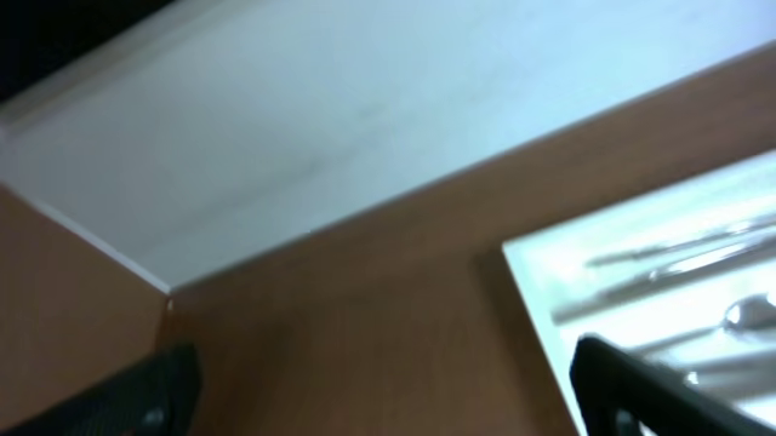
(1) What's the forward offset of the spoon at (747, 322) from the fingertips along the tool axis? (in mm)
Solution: 219 mm.
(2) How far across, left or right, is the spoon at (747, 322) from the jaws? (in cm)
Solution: Right by 34.0 cm.
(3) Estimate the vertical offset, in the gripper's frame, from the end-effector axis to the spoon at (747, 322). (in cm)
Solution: Down by 17.9 cm.
